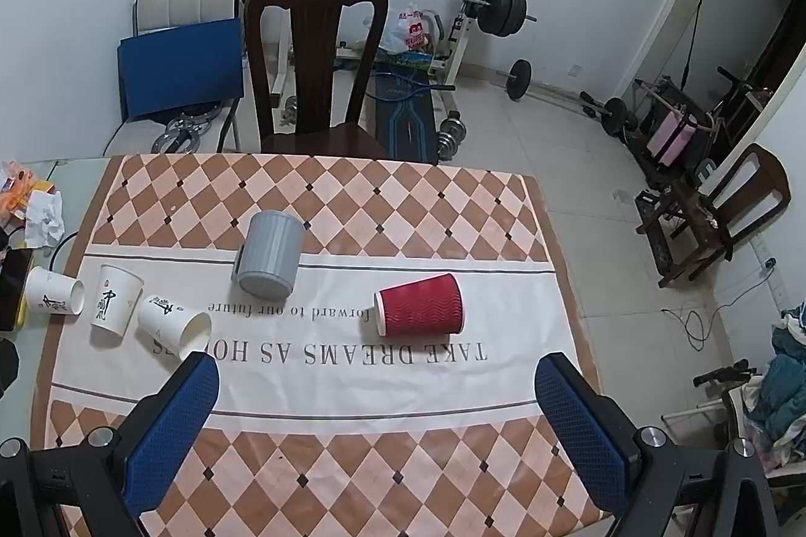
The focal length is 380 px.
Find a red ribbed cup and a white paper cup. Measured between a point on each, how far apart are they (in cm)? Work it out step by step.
Red ribbed cup: at (429, 305), depth ≈ 48.5 cm
White paper cup: at (183, 330), depth ≈ 40.7 cm
Offset in the image plane ≈ 30.2 cm
Depth offset = 48.5 - 40.7 = 7.8 cm
Distance = √(offset in the image plane² + depth offset²) = √(30.2² + 7.8²) = 31.2 cm
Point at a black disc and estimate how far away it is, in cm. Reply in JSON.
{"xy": [521, 72], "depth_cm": 222.8}
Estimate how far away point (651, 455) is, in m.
0.06
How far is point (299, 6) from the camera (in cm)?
89.1
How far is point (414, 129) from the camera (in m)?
1.74
